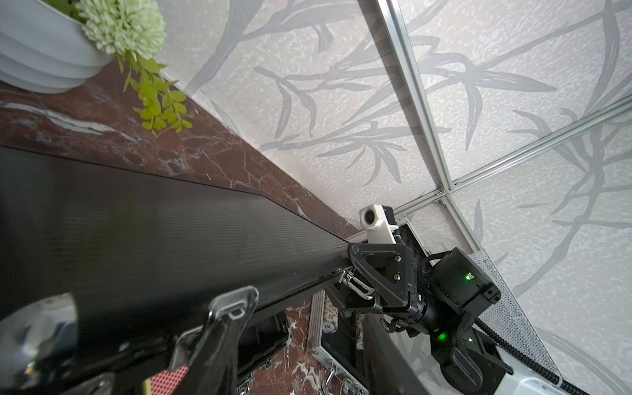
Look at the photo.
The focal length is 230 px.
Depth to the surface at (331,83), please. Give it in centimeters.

I'd estimate 51.9cm.

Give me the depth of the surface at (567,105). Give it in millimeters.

About 685mm.

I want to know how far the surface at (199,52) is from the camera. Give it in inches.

It's about 16.8in away.

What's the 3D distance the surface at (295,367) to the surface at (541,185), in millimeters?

Estimated: 904mm.

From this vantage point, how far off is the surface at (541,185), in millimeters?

757mm or so.

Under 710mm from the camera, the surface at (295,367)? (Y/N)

Y.

